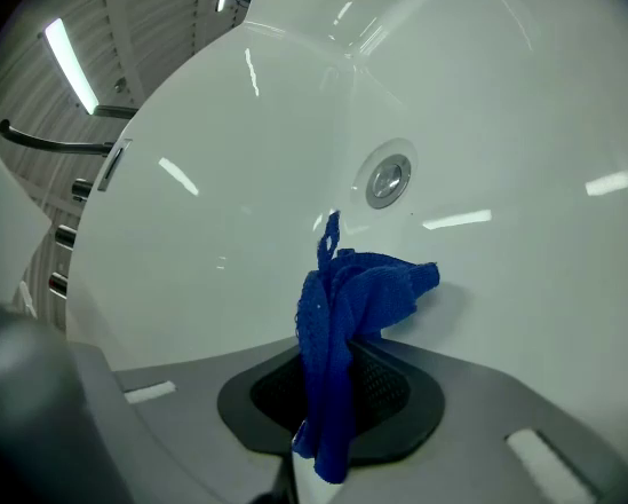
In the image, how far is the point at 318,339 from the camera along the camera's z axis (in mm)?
79

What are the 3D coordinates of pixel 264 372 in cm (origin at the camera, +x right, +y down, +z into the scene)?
(-2.0, 4.7, 6.0)

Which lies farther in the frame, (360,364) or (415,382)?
(360,364)

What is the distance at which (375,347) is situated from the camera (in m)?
0.075

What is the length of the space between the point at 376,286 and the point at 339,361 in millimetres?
44

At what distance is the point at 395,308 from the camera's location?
9.0cm

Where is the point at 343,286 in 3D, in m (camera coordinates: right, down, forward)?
(0.016, 0.019, 0.092)

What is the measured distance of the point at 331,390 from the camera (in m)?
0.077

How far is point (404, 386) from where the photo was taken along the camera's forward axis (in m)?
0.050

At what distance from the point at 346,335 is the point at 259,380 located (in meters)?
0.048

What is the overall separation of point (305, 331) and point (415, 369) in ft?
0.166

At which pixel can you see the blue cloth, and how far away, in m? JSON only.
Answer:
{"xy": [358, 294], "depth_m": 0.090}

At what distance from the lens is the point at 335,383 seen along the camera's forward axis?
7.7 centimetres

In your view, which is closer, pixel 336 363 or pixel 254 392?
pixel 254 392

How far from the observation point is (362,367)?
7.6cm

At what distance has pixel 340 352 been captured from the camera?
8.1cm
